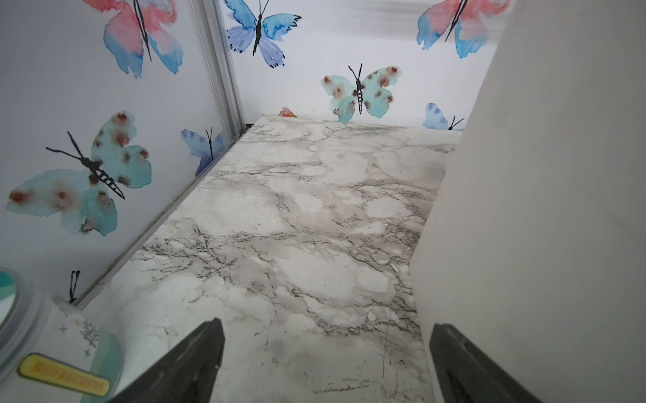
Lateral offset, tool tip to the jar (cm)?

left by 14.0 cm

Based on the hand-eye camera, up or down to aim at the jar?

down

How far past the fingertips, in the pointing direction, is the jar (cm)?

0.9 cm

